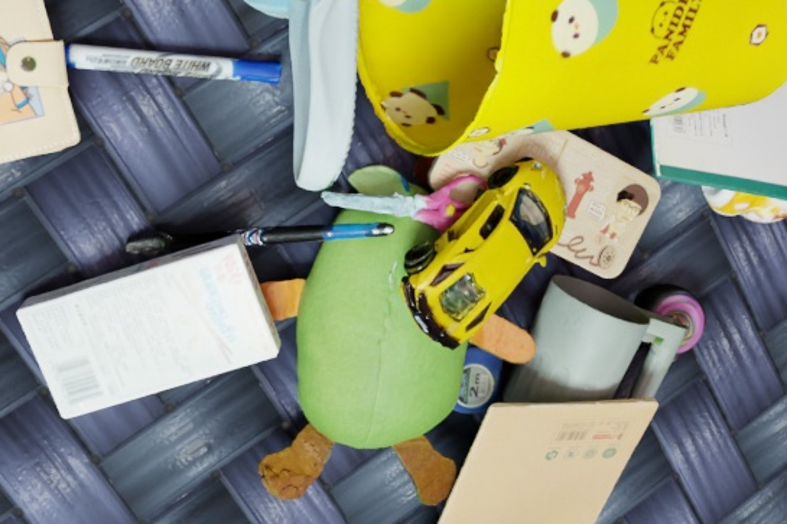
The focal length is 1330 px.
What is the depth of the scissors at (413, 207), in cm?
91.1
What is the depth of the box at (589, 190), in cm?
99.5
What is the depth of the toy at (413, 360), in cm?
95.8
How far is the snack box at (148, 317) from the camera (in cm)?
89.8
